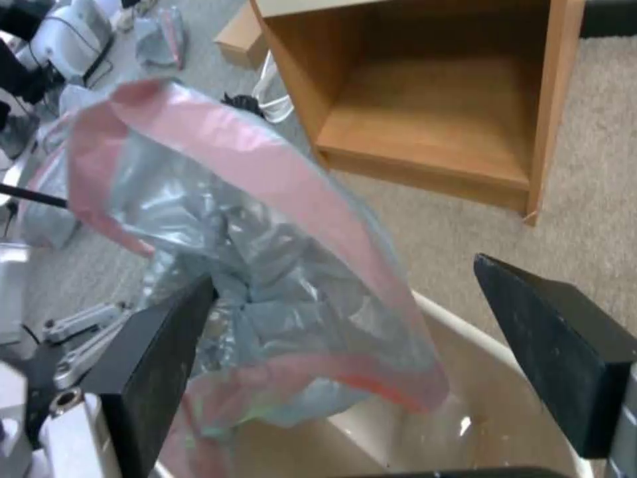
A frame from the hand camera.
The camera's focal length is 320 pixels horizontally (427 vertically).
Between pixel [225, 64] and pixel [456, 299], which is at greater depth?
Pixel [225, 64].
Between pixel [568, 201] and pixel [99, 55], which is at greater depth?
Pixel [99, 55].
How far do you reckon pixel [492, 190] is from pixel [456, 299] in metres?
~0.146m.
How far does the camera sit from pixel [469, 139] in metres?
~0.505m.
